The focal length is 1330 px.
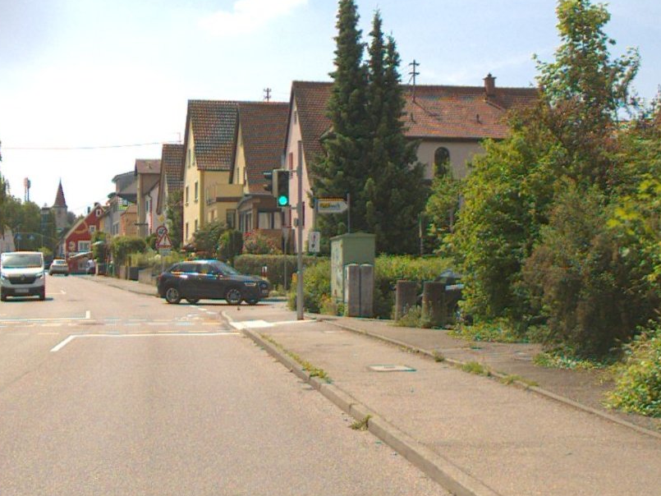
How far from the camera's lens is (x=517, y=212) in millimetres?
22652

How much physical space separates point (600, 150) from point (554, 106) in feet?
7.70

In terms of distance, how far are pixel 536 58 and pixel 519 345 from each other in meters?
9.29

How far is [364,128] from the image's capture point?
5884 cm

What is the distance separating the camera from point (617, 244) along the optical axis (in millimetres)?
16150

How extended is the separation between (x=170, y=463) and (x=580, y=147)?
52.2ft

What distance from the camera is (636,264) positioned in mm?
16004

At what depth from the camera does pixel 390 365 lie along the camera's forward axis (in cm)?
1777

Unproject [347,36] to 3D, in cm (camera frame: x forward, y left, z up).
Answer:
(5971, -75, 904)

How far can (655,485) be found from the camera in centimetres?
832

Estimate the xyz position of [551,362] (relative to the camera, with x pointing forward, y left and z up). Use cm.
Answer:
(1586, -257, -128)

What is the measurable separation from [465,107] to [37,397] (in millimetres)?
62135

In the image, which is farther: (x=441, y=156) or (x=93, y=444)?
(x=441, y=156)

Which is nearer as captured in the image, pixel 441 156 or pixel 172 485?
pixel 172 485

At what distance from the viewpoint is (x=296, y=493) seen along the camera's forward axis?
8.52m

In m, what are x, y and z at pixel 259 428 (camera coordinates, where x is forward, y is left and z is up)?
(11.86, 0.64, -1.54)

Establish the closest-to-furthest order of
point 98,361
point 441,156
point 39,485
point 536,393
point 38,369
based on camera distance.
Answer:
point 39,485 < point 536,393 < point 38,369 < point 98,361 < point 441,156

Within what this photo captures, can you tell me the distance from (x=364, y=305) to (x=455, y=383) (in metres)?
20.9

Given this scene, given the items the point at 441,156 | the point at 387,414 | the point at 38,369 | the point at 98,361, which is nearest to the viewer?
the point at 387,414

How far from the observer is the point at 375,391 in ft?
46.5

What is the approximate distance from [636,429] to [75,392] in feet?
22.4

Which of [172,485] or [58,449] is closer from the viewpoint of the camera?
[172,485]

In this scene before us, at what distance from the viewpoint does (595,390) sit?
1337 centimetres
